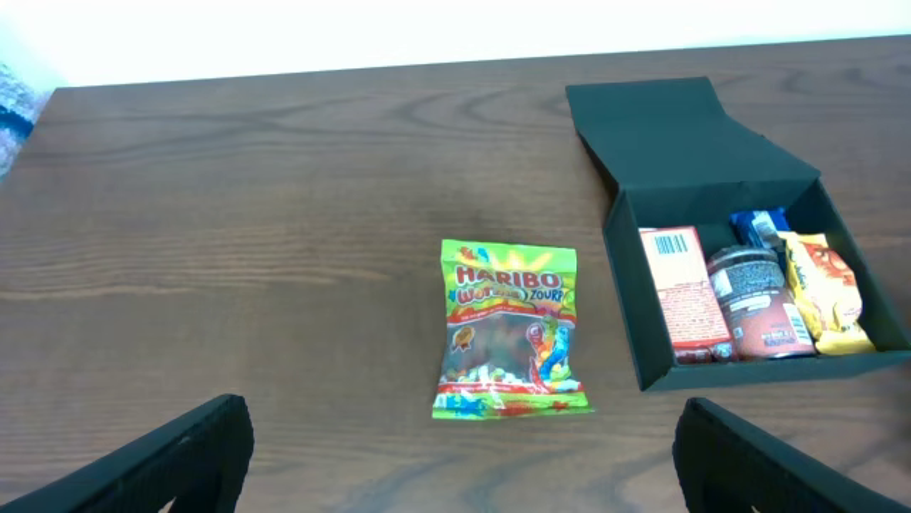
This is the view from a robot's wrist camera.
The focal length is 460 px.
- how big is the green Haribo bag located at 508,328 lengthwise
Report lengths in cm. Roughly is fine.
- roughly 17 cm
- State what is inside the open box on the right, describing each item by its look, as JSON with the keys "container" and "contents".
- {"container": "dark green box", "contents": ["red and white carton", "jar with a dark lid", "blue package", "yellow packet"]}
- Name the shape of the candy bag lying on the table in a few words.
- Roughly rectangular
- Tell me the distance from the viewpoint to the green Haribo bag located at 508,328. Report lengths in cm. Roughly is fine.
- roughly 43 cm
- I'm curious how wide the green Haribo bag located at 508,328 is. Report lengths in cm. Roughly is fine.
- roughly 12 cm
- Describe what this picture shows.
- A bag of candy lies on a brown wood-grain surface beside an open box holding several packaged items, with two black gripper fingers at the bottom edge.
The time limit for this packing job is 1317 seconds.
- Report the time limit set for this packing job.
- The time limit for this packing job is 1317 seconds.
